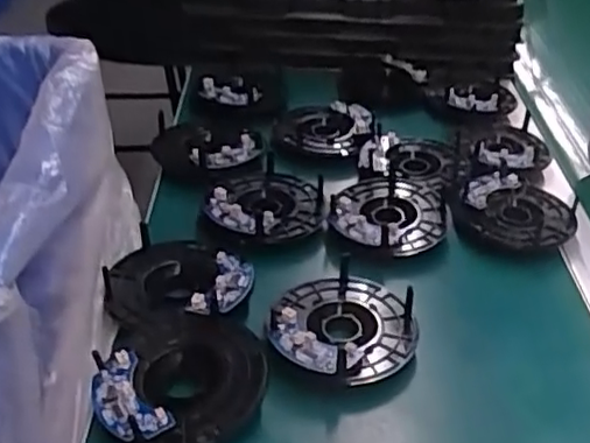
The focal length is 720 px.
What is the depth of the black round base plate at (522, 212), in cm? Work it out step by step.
Edges: (460, 185), (573, 237)
Physical span ≈ 11.0 cm
Span in pixels = √((573 − 460)² + (237 − 185)²) = 124 px
Depth = focal length × physical span / span in pixels = 720 × 11.0 / 124 = 63.9 cm
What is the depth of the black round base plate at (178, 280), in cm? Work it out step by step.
Edges: (103, 280), (251, 265)
Physical span ≈ 10.8 cm
Span in pixels = √((251 − 103)² + (280 − 265)²) = 149 px
Depth = focal length × physical span / span in pixels = 720 × 10.8 / 149 = 52.2 cm
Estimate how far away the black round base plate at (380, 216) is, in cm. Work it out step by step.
Edges: (327, 219), (447, 218)
Physical span ≈ 10.3 cm
Span in pixels = √((447 − 327)² + (219 − 218)²) = 120 px
Depth = focal length × physical span / span in pixels = 720 × 10.3 / 120 = 61.8 cm
